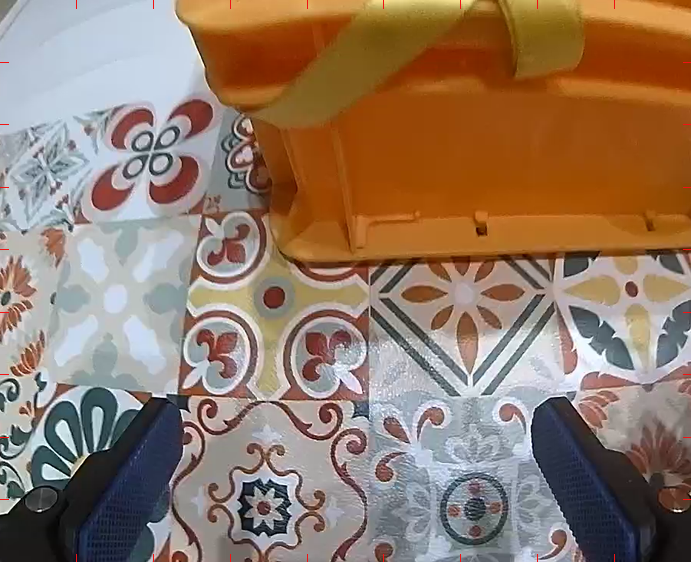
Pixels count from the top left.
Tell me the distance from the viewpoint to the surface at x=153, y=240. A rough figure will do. 25 cm.
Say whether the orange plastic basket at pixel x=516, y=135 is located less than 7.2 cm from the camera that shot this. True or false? False.
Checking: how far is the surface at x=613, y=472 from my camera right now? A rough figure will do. 8 cm.
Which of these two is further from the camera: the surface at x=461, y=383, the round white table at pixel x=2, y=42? The round white table at pixel x=2, y=42.
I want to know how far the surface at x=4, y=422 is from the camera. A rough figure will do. 21 cm.
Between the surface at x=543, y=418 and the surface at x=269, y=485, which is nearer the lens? The surface at x=543, y=418.
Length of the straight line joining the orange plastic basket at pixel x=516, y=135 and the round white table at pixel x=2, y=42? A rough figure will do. 56 cm.
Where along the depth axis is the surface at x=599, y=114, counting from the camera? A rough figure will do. 13 cm.
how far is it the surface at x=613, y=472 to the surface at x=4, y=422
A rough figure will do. 29 cm.
